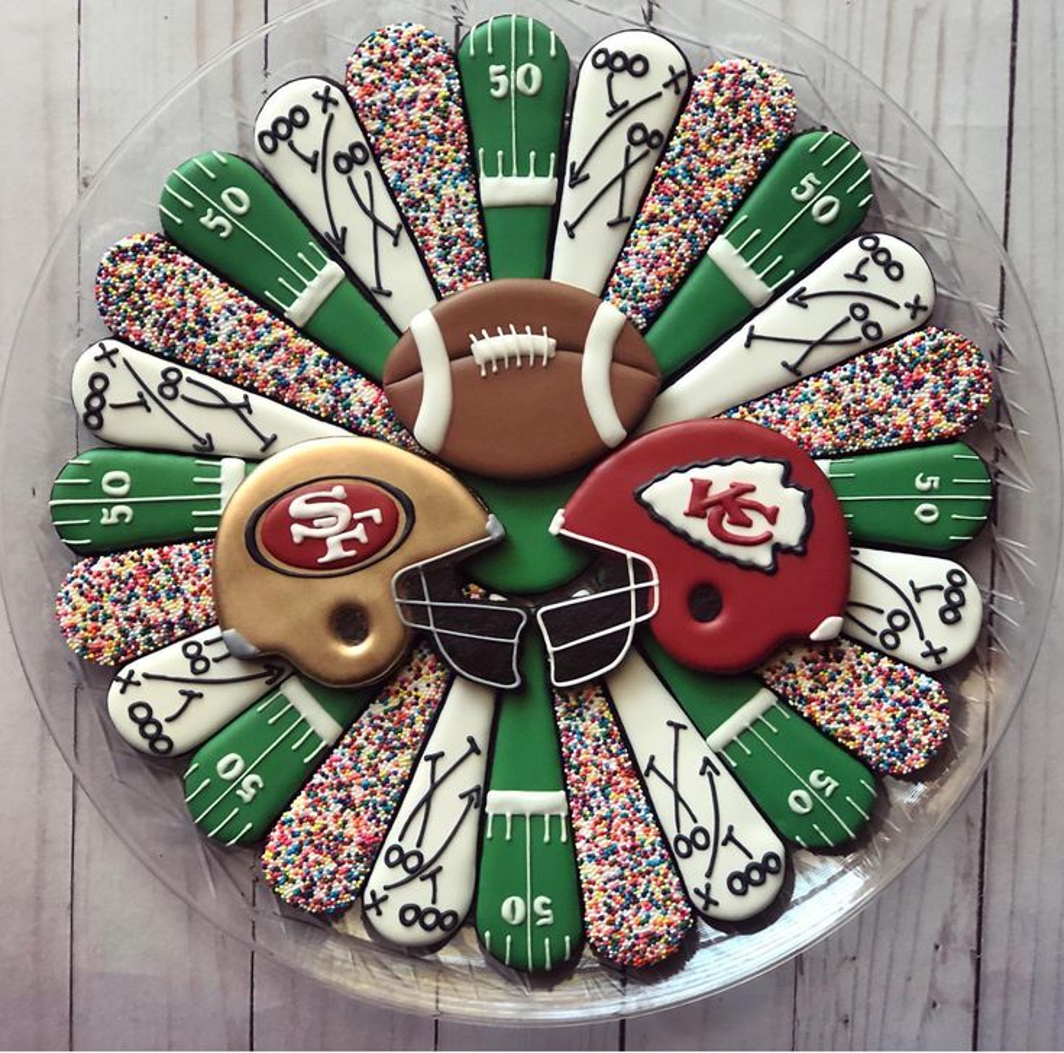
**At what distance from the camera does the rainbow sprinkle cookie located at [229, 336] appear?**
~66.3 centimetres

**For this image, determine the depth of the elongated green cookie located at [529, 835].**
~66.1 centimetres

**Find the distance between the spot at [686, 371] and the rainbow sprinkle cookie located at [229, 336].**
~17.1 centimetres

